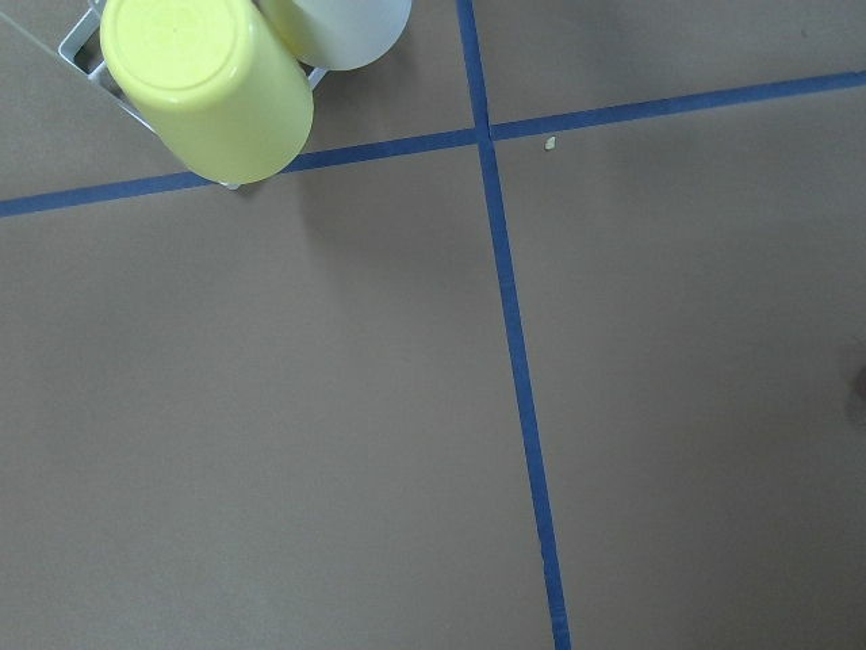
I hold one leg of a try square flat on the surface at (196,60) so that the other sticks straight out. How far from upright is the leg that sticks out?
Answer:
~1°
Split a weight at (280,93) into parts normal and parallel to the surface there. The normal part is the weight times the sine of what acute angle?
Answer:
~5°
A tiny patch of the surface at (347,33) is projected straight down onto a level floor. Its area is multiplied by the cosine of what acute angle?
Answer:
~88°
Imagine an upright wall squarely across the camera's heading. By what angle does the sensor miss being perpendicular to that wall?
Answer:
~0°
